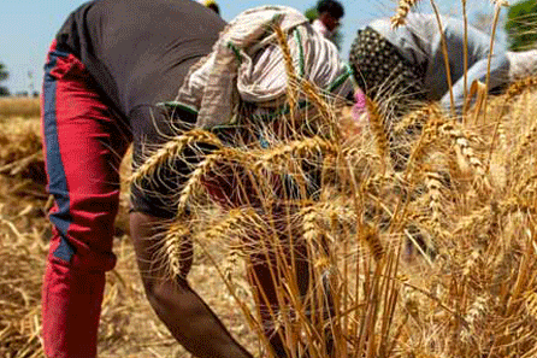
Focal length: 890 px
need distance the dark brown t-shirt seen at x=143, y=74 to the surface at x=513, y=311
Roughly is fine.
My estimate is 0.9 m.

Tell me the distance from the viewpoint to the farmer bending over seen at x=92, y=147. Roughly is fine.
Around 2.0 m.

Depth reading at the dark brown t-shirt seen at x=143, y=74? Roughly is fine.
Its depth is about 1.8 m.

Estimate how far from the lens the white head wrap is. Roughly is fine.
Depth: 1.7 m.

